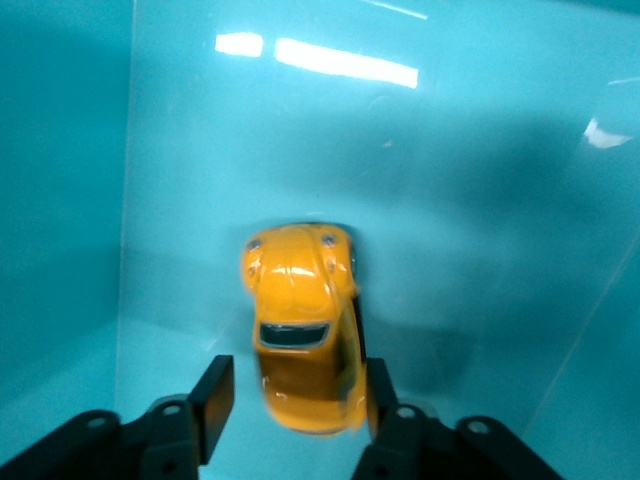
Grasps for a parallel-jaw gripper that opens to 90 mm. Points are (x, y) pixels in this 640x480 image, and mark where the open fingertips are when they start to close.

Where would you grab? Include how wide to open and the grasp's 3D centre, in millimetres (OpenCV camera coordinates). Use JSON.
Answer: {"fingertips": [[248, 320], [386, 314]], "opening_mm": 64, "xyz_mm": [-4, 33, 174]}

